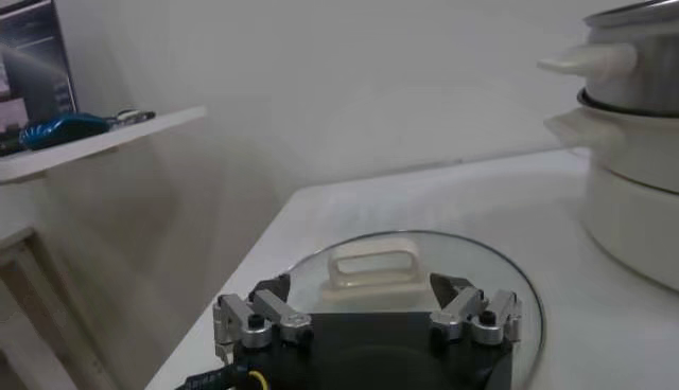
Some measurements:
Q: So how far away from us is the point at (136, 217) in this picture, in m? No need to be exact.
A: 0.86
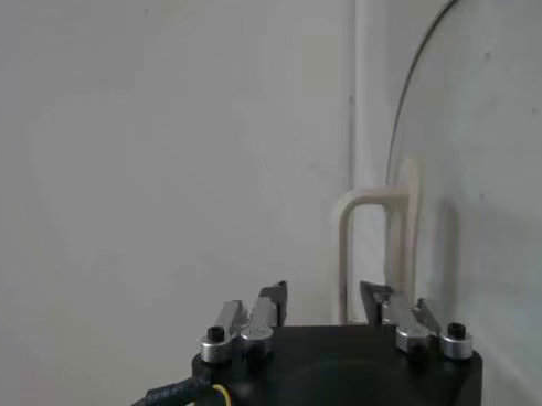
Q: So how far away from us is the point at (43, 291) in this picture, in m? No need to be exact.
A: 0.67
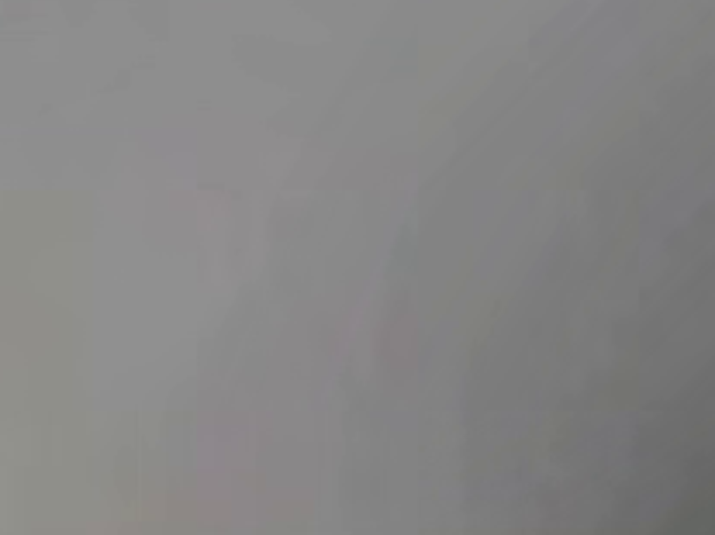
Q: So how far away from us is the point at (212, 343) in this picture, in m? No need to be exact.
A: 0.68
